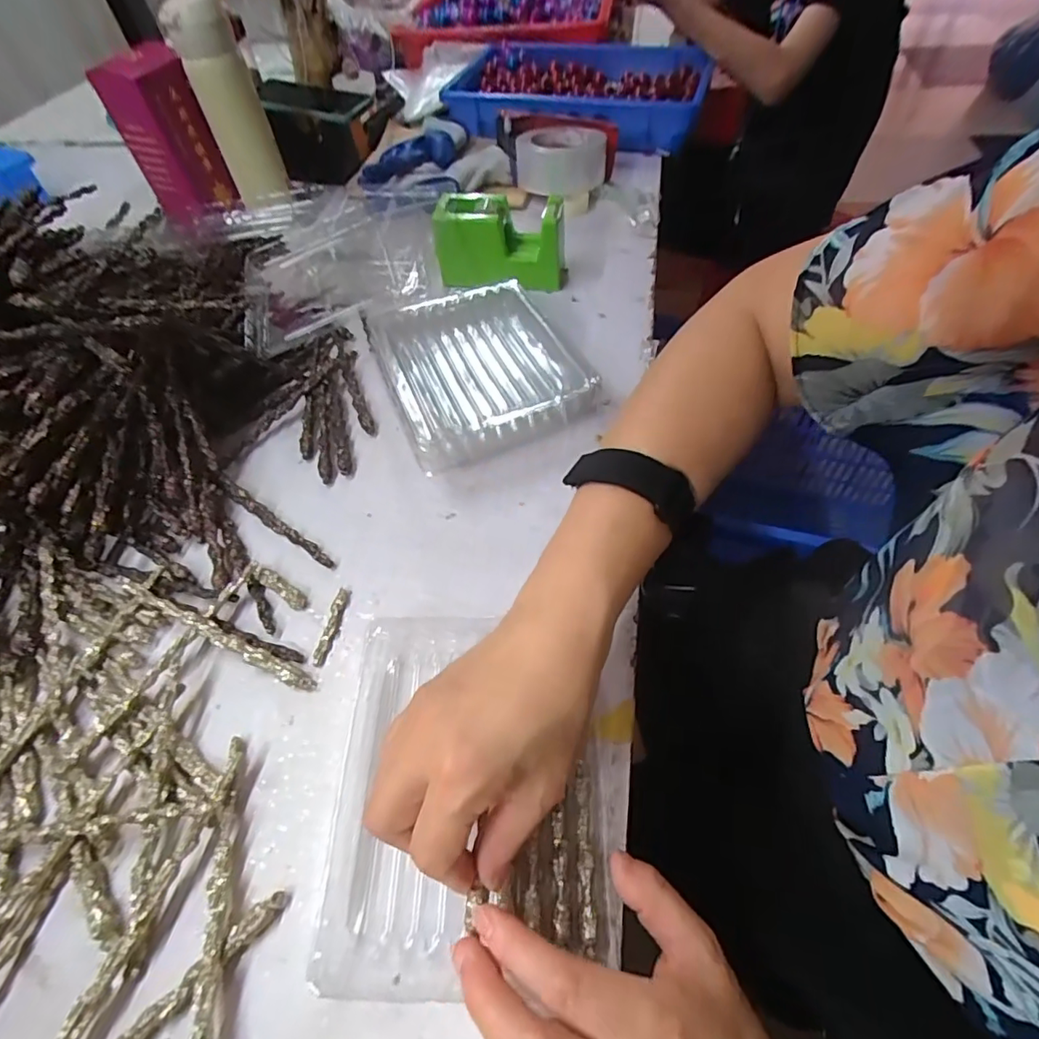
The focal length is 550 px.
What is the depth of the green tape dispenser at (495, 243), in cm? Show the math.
Edge pixels: (433, 242), (564, 242)
Actual size ≈ 13.8 cm
Size in the image = 564 − 433 = 131 px
Depth = focal length × actual size ÷ size in the image = 550 × 13.8 ÷ 131 = 57.9 cm
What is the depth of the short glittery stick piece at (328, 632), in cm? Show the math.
Edge pixels: (346, 588), (316, 667)
Actual size ≈ 5.7 cm
Size in the image = √((346 − 316)² + (667 − 588)²) = 85 px
Depth = focal length × actual size ÷ size in the image = 550 × 5.7 ÷ 85 = 36.9 cm
